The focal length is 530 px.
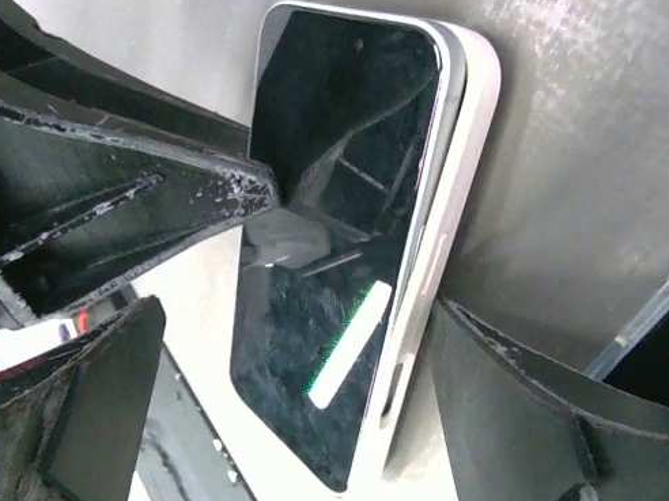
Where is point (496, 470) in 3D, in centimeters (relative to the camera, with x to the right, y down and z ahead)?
(2.9, 4.0, 9.8)

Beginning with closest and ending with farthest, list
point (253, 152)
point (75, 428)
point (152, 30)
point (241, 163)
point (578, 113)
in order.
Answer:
point (75, 428), point (578, 113), point (241, 163), point (253, 152), point (152, 30)

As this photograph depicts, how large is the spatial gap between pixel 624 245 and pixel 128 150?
0.393 feet

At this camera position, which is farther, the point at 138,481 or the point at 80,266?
the point at 138,481

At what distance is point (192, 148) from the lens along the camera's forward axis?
0.14 m

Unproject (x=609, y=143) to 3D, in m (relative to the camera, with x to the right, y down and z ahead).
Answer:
(0.057, -0.022, 0.113)

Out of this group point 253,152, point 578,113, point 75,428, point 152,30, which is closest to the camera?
point 75,428

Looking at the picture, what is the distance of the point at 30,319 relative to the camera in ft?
0.48

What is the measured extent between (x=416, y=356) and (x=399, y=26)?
0.09m

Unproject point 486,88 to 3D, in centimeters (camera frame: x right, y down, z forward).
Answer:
(3.4, -3.7, 12.1)

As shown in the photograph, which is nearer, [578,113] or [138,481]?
[578,113]

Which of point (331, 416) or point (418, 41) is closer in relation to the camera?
point (418, 41)

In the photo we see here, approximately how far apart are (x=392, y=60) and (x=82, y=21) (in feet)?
0.88

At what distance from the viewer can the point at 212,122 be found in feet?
0.56

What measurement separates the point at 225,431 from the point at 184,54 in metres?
0.18

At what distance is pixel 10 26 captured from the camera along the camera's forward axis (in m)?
0.14

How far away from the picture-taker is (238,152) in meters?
0.17

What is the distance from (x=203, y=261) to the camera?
0.25 m

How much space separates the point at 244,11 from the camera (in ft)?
0.64

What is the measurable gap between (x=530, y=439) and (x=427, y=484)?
0.314 ft

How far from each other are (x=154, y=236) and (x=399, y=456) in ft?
0.34

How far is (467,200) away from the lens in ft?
0.46

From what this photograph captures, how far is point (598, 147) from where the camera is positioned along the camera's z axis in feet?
0.38
